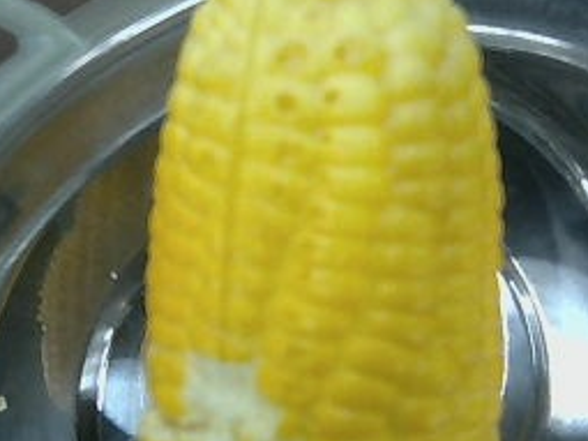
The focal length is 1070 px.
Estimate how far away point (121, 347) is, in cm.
28.3
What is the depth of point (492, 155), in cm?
12.9
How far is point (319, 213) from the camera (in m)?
0.12
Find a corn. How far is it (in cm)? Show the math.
Location: (328, 335)
Opposite edges: (151, 247), (501, 258)
Apparent size = sqrt((501 - 151)^2 + (258 - 247)^2) = 350 px
Actual size ≈ 4.3 cm
Depth = focal length * actual size / apparent size = 1070 * 4.3 / 350 = 13.1 cm
